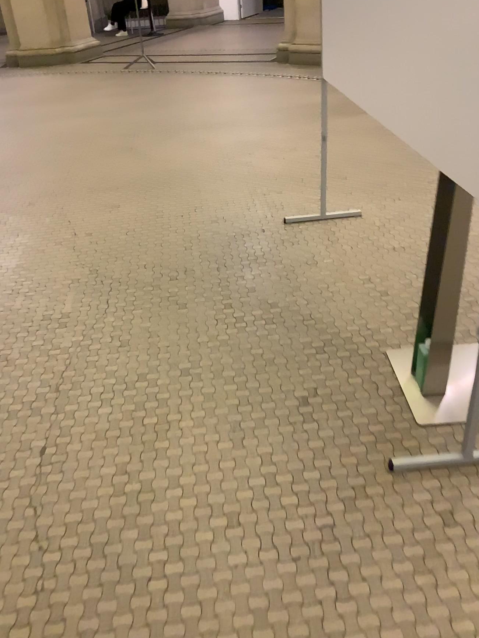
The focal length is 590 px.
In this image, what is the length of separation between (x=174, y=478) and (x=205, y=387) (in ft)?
1.36

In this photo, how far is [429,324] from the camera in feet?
6.17

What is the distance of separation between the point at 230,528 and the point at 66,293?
60.9 inches

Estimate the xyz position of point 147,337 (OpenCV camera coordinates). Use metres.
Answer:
(-0.37, 0.08, 2.35)

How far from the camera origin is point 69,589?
1.44m

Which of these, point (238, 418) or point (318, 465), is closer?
point (318, 465)

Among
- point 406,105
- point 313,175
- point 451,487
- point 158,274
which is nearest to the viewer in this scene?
point 451,487

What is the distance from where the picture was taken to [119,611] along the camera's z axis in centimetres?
138

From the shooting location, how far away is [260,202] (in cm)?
350

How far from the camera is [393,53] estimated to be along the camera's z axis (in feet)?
5.98

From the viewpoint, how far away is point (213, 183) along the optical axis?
12.6ft

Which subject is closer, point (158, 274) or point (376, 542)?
point (376, 542)

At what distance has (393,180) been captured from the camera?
3.65 metres

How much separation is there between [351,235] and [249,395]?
135 cm

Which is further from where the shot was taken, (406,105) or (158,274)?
(158,274)

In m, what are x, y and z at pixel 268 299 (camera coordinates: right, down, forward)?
(0.13, -0.09, 2.53)

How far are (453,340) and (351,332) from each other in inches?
14.7

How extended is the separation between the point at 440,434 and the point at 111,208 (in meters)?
2.50

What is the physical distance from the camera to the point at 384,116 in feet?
6.40

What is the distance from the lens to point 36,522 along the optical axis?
1620 millimetres

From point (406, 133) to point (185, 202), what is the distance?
198cm

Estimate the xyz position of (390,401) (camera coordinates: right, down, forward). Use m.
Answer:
(0.49, 0.27, 1.93)

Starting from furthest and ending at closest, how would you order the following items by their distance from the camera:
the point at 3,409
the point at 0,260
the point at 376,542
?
1. the point at 0,260
2. the point at 3,409
3. the point at 376,542
